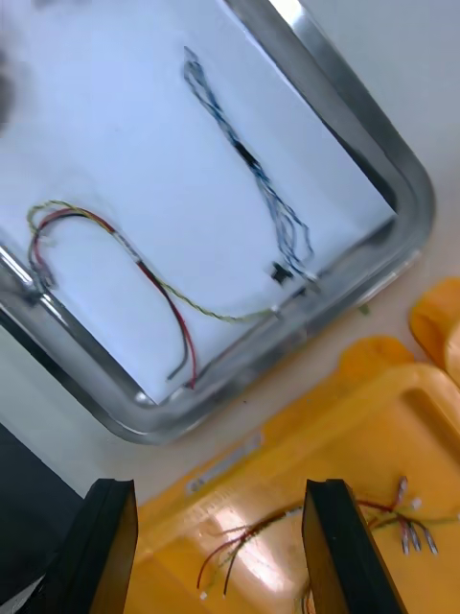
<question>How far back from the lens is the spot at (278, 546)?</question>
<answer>It's about 31.6 centimeters away.</answer>
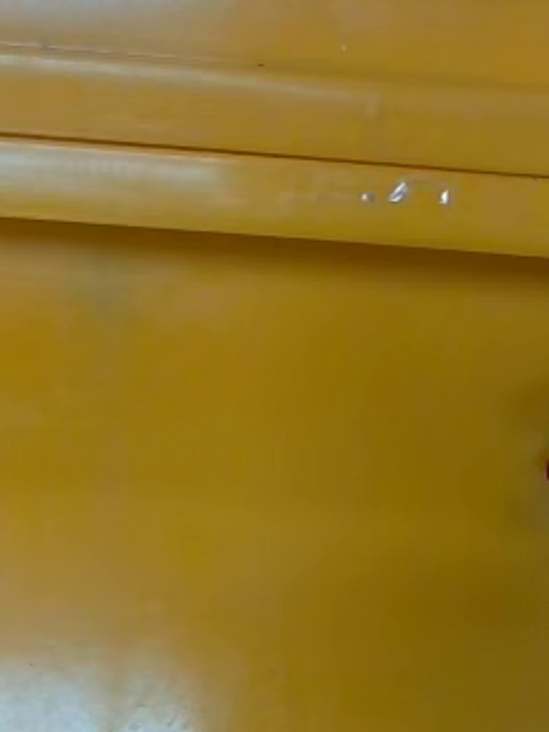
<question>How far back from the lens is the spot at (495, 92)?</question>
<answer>It's about 17.5 centimeters away.</answer>
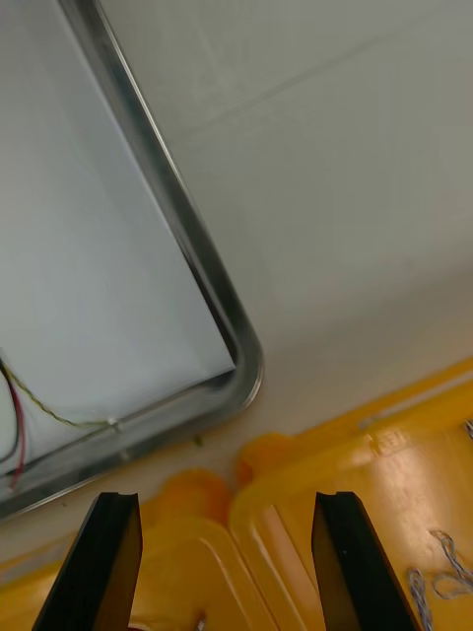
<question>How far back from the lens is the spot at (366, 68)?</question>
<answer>It's about 24.4 centimeters away.</answer>
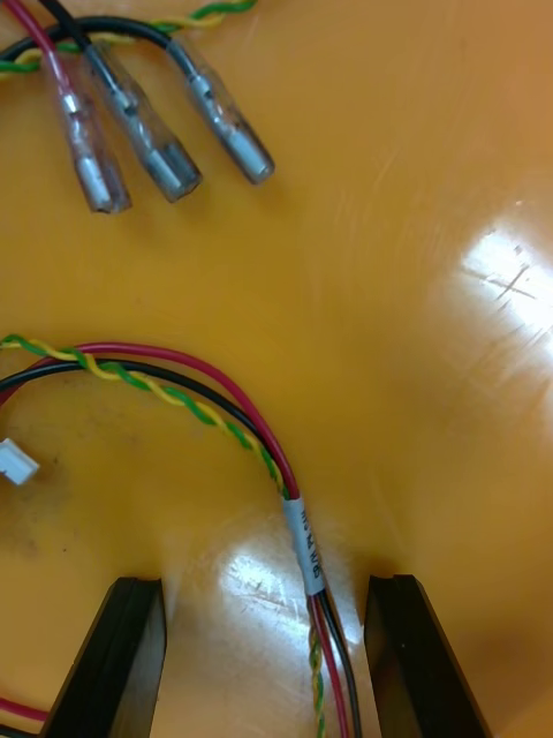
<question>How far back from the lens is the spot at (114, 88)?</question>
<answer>It's about 6.6 centimeters away.</answer>
